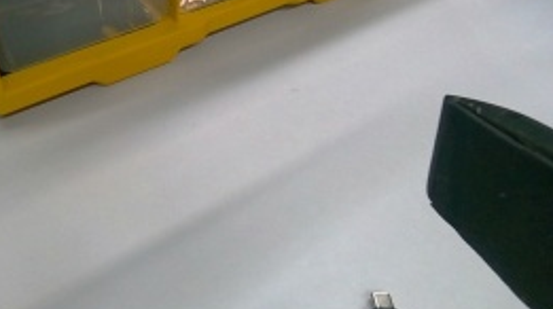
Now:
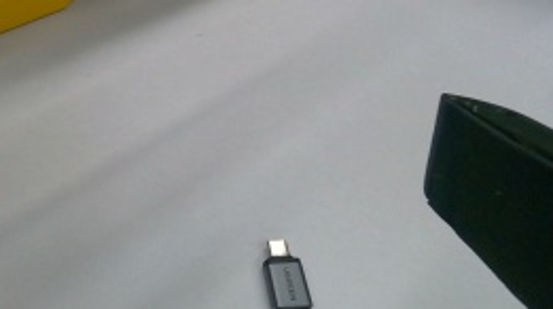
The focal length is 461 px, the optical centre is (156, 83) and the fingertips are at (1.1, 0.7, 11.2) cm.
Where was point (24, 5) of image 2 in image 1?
[136, 59]
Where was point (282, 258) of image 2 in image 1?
out of view
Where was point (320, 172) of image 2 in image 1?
[421, 229]
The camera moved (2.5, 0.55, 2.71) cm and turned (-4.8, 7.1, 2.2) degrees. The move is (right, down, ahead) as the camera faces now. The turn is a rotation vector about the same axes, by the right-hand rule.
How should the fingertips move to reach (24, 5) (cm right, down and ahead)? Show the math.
In image 1: (136, 59)
Lens distortion: small
Corrected for the turn = (136, 59) rotated by (4.8, -7.1, -2.2) degrees = (76, 21)
Shift in x = 76 - 24 = 52 px
Pixels from centre = 76 - 156 = -80 px
Depth = (focal length * move right - pixels from centre * move ahead) / shift = (461 * 2.5 - (-80) * 2.71) / 52 = (1152.5 - (-216.8)) / 52 = 1369.3 / 52 = 26.3 cm
Right of the camera = (x - centre x) * depth / focal length = (24 - 156) * 26.3 / 461 = -7.5 cm
Down from the camera = (y - centre y) * depth / focal length = (5 - 83) * 26.3 / 461 = -4.4 cm
From the fingertips = (right, down, depth) - fingertips = (-7.5, -4.4, 26.3) - (1.1, 0.7, 11.2) = (-8.6, -5.1, 15.1) cm
Between the fingers? no
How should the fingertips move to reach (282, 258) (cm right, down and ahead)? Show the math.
In image 1: out of view, so can't triangulate
Depth ~ 17.9 cm
Right of the camera ~ 5.0 cm
Down from the camera ~ 6.9 cm
From the fingertips = (right, down, depth) - fingertips = (5.0, 6.9, 17.9) - (1.1, 0.7, 11.2) = (3.9, 6.2, 6.7) cm
Between the fingers? no
